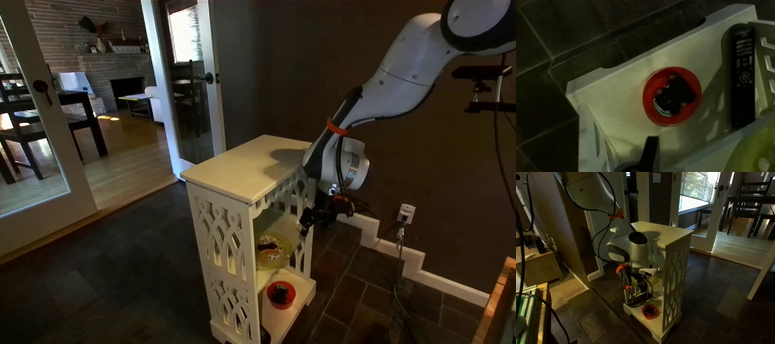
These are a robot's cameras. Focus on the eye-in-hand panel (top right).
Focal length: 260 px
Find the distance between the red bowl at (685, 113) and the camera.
~51.9 cm
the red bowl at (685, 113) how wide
~11.6 cm
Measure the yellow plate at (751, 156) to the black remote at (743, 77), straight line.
~32.8 cm
